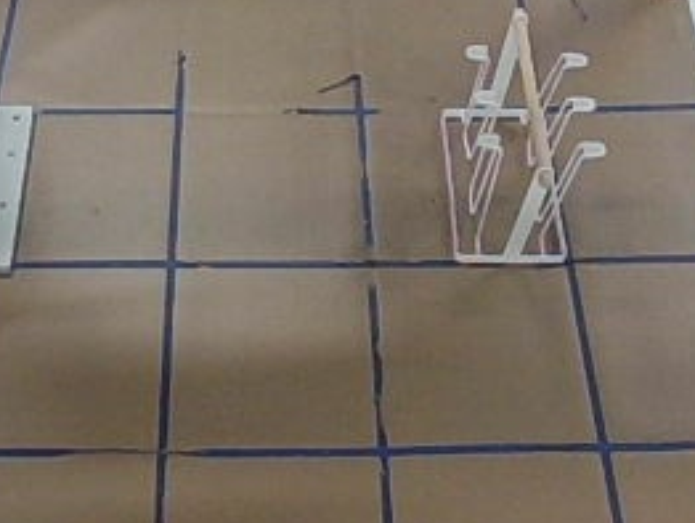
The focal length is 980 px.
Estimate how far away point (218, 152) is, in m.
1.266
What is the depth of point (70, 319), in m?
1.147
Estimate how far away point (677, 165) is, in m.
1.249
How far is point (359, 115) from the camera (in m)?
1.294
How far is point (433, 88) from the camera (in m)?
1.311
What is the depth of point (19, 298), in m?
1.162
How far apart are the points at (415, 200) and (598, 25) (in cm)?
40.9
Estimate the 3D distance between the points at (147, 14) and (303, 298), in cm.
51.3
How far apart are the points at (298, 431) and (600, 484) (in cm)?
32.6
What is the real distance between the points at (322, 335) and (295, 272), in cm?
9.2
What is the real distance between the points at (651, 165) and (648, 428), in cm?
36.9
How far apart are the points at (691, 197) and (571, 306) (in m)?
0.231
